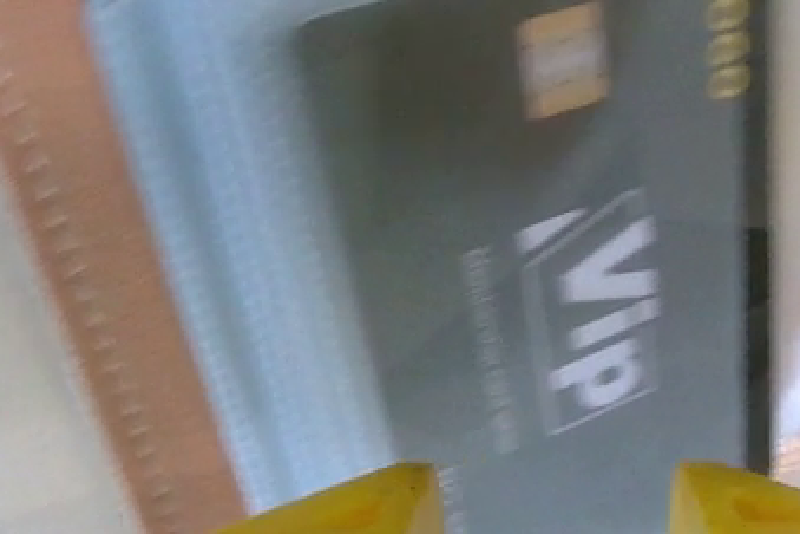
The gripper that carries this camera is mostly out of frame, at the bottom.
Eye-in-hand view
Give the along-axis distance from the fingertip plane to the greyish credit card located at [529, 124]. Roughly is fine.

2 centimeters

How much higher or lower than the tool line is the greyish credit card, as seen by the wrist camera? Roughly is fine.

3 centimeters up

